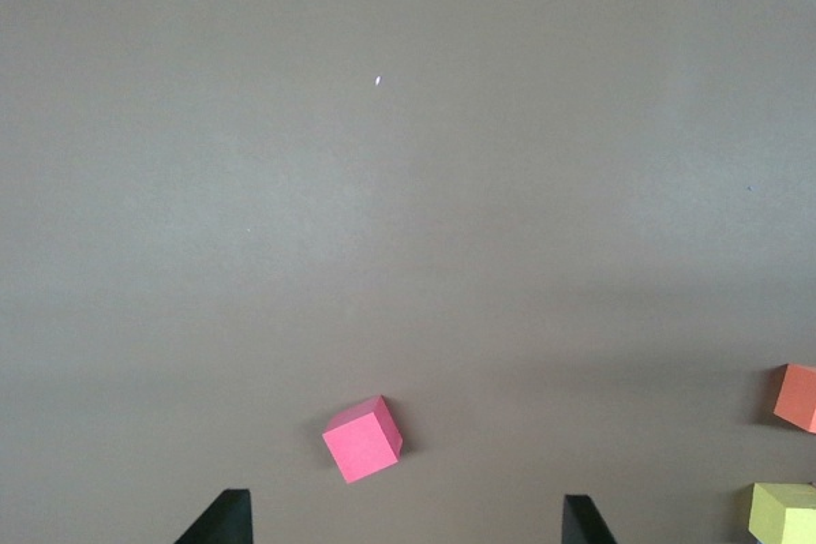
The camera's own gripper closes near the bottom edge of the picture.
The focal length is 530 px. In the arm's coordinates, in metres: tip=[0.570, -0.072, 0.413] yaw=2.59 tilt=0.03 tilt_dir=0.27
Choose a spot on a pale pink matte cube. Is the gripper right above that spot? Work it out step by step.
Pale pink matte cube: at (362, 438)
Where the gripper would land: (441, 335)
Error right in the image: about -0.080 m
Error up in the image: about -0.096 m
Image right, in the arm's axes = (cos(yaw), sin(yaw)) = (cos(2.59), sin(2.59)) = (-0.852, 0.524)
Image up, in the arm's axes = (-sin(yaw), cos(yaw)) = (-0.524, -0.852)
Move = error right * image right + error up * image up = -0.080 * (-0.852, 0.524) + (-0.096) * (-0.524, -0.852) = (0.118, 0.040) m
New position = tip + move = (0.570, -0.072) + (0.118, 0.040) = (0.688, -0.032) m
Distance to move = sqrt(0.118^2 + 0.040^2) = 0.125 m
Lined up (within 0.02 m)? 0.125 >= 0.02, so no
